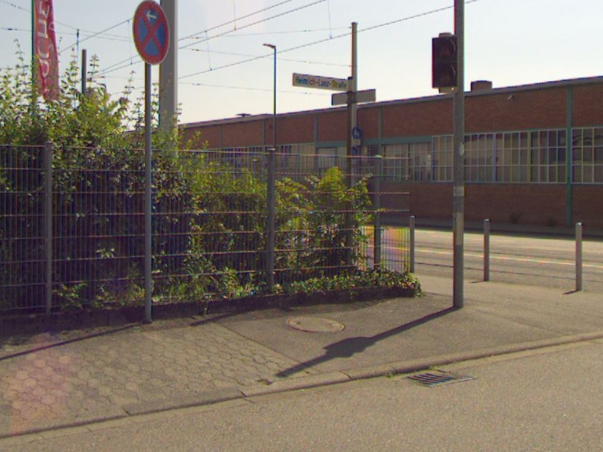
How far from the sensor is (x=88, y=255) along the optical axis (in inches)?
293

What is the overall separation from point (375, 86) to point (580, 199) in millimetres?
11529

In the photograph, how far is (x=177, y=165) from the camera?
8.29 m

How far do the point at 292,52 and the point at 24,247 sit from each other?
159 inches

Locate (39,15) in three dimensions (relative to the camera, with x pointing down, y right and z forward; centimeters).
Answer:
(-455, -588, 1646)

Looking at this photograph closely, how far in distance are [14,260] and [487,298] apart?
4820 mm

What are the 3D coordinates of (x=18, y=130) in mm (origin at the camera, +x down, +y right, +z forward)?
(-886, -2756, 7165)

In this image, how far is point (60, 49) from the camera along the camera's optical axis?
7316 mm

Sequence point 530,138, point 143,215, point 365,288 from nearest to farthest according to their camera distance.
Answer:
point 143,215 < point 365,288 < point 530,138

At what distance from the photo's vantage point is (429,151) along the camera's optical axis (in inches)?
1404

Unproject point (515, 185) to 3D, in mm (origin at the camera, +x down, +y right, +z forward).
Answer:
(-1582, 8212, 32171)

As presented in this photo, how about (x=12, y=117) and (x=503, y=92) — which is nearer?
(x=12, y=117)

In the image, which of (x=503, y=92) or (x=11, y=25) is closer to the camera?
(x=11, y=25)

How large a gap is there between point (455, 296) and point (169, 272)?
9.67 feet

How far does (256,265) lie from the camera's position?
833 cm

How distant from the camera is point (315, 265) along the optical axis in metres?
8.71

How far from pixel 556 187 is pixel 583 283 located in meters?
21.8

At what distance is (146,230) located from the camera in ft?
26.6

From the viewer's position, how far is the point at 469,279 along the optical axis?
963 cm

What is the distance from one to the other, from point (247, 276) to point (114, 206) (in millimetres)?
1558

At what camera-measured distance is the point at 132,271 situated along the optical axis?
7.56 metres

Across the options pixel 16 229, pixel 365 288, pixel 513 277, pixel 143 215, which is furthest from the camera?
pixel 513 277

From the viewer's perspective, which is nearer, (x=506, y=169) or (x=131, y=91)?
(x=131, y=91)
